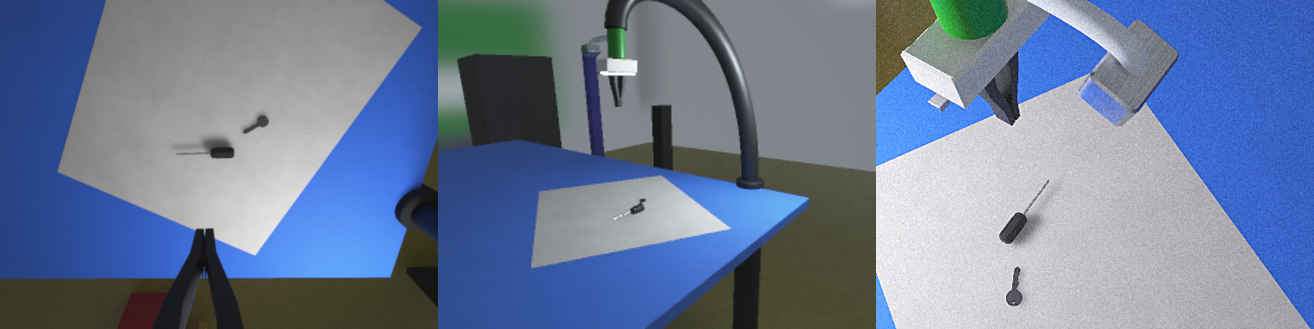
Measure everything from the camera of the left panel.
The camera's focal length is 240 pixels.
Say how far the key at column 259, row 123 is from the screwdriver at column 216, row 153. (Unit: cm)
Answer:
9.1 centimeters
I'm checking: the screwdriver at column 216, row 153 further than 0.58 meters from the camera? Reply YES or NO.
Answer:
NO
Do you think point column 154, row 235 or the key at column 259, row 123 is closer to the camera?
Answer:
the key at column 259, row 123
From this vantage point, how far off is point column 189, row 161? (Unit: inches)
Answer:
17.7 inches
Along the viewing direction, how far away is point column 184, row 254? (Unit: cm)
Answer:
53.5 centimeters
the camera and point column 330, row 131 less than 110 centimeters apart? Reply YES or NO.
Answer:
YES
